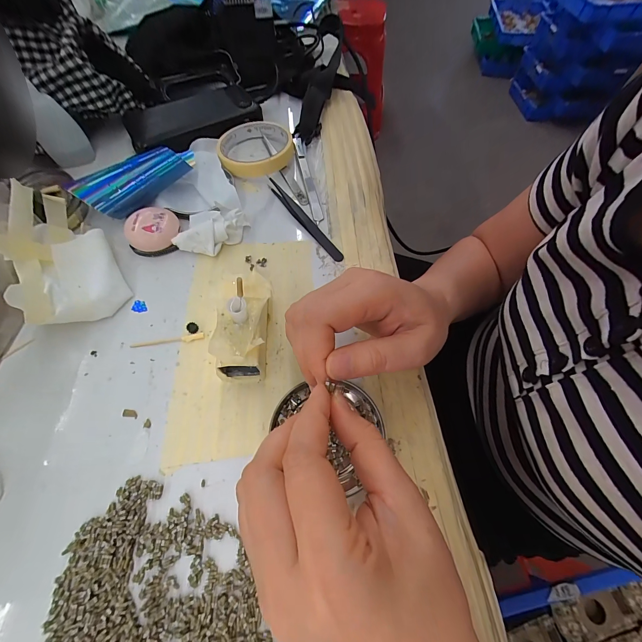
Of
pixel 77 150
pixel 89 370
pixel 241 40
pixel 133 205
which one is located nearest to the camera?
pixel 89 370

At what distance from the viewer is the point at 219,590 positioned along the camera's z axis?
17.3cm

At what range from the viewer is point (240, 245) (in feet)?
0.96

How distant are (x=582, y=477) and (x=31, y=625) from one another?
0.33 metres

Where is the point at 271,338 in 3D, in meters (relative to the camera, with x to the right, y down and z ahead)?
(-0.042, 0.015, 0.251)

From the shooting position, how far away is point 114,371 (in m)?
0.23

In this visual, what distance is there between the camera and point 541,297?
0.750ft

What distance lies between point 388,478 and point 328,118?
41.5cm

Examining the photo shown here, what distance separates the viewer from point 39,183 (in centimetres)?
30.4

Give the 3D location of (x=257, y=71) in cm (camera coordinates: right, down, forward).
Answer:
(-9.0, -35.5, 42.0)

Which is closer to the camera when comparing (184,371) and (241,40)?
(184,371)

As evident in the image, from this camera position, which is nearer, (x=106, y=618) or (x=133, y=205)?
(x=106, y=618)

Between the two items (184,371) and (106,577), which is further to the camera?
(184,371)

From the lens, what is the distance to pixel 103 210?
28.3 cm

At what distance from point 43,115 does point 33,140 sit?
0.03 m

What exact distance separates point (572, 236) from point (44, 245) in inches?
15.74

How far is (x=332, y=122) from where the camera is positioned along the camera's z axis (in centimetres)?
37.9

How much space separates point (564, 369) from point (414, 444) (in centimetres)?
11.5

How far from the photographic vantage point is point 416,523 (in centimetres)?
12.1

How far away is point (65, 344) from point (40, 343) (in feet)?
0.07

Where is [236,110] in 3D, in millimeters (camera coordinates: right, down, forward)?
(-103, -254, 357)

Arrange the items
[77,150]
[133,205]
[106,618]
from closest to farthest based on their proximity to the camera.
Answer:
[106,618], [133,205], [77,150]

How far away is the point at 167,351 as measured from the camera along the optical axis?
24.3cm
